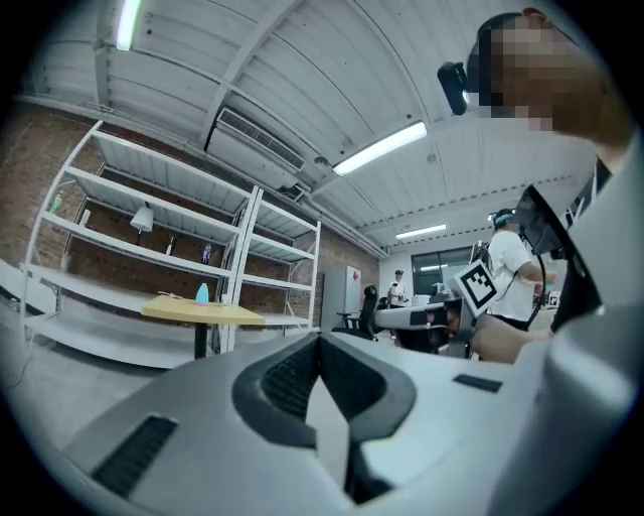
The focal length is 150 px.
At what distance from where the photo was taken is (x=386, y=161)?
1991mm

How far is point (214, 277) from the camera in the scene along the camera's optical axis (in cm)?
164.4

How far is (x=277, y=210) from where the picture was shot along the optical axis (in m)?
1.71

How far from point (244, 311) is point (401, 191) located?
3074 millimetres

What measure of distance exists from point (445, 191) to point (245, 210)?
11.591 ft

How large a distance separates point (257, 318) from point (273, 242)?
1.02 meters

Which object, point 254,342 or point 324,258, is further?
point 324,258

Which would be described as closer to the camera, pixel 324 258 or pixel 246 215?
pixel 246 215

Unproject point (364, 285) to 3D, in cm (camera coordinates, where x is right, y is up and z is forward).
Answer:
(127.4, -82.7, 432.6)

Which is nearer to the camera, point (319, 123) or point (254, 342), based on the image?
point (319, 123)

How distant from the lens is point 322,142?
1.81 metres

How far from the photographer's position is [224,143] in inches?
57.59

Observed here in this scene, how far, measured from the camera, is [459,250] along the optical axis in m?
3.72

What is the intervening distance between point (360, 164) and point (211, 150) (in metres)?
2.00

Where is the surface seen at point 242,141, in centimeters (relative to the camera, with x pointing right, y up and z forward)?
(-99.7, 146.0, 151.2)

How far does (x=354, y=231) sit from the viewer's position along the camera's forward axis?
3.45 m

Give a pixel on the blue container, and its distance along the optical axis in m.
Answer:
(202, 293), 0.805 m

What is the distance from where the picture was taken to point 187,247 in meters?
1.46
